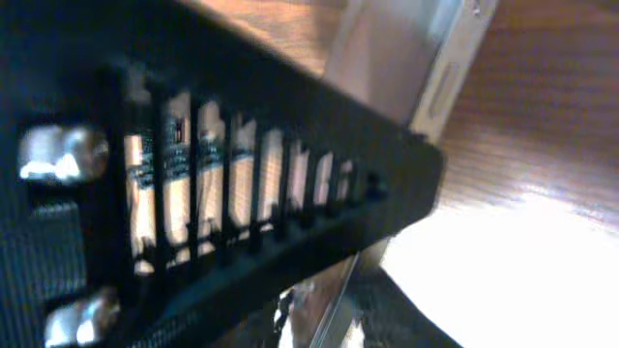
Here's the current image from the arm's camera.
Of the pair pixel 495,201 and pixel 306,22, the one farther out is pixel 306,22.
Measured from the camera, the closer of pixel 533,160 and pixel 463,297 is pixel 533,160.
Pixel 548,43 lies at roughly 10.8 centimetres from the camera.
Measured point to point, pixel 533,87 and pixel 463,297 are 9.2 centimetres apart.
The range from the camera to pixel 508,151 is 12.1 centimetres.
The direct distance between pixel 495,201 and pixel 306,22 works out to 14.3 centimetres.
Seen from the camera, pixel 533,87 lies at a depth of 11.3 centimetres.
